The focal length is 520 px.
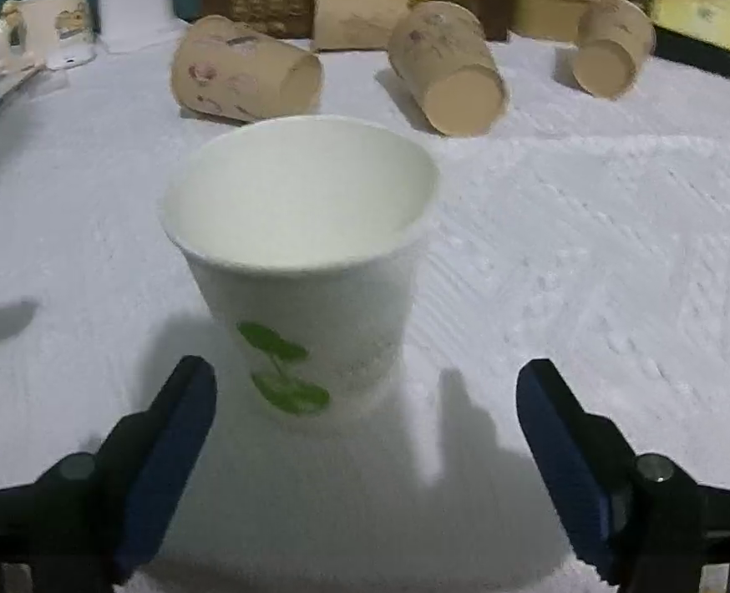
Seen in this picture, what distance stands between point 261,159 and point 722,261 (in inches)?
8.92

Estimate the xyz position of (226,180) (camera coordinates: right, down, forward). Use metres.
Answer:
(-0.040, -0.033, 0.141)

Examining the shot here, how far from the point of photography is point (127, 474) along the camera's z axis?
0.076 metres

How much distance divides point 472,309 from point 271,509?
11.0 cm

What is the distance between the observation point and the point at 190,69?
29.6cm

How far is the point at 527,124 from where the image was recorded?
32.2 centimetres

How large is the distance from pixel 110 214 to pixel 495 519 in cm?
24.1

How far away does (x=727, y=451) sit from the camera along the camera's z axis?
14.5cm

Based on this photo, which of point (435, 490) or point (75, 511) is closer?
point (75, 511)

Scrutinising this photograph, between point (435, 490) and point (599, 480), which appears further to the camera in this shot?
point (435, 490)

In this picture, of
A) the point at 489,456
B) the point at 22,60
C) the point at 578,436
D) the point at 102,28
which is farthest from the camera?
the point at 102,28

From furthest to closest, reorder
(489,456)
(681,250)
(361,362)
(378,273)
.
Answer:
1. (681,250)
2. (489,456)
3. (361,362)
4. (378,273)

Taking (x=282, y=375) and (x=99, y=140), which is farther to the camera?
(x=99, y=140)

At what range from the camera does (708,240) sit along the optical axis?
0.745 ft

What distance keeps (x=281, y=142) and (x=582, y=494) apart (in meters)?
0.123

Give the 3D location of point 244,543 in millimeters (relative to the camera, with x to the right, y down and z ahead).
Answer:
(-35, 75, 138)

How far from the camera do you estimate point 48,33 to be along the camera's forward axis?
45.2 centimetres

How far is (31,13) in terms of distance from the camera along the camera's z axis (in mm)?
428

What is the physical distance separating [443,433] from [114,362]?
0.128m

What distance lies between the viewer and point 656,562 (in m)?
0.057

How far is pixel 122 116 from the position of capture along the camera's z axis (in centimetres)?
35.4

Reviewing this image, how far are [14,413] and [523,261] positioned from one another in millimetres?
227

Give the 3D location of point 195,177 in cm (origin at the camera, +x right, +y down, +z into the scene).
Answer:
(-4.6, -3.2, 13.2)
